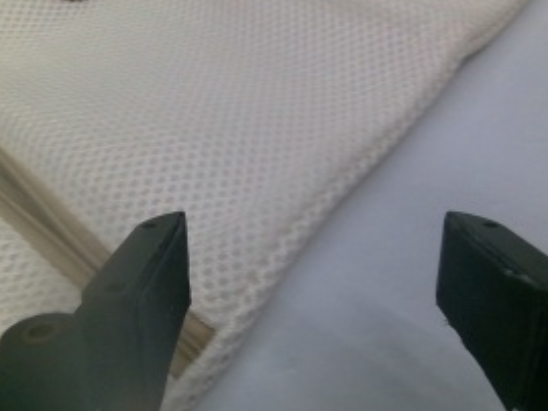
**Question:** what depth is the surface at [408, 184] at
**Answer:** 16.7 cm, roughly.

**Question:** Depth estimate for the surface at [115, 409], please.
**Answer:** I'd estimate 6.8 cm.

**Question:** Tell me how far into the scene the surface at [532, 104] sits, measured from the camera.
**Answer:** I'd say 18.8 cm.

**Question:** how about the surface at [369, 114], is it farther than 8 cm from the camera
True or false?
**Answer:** True

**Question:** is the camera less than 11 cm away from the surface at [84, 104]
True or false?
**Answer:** False

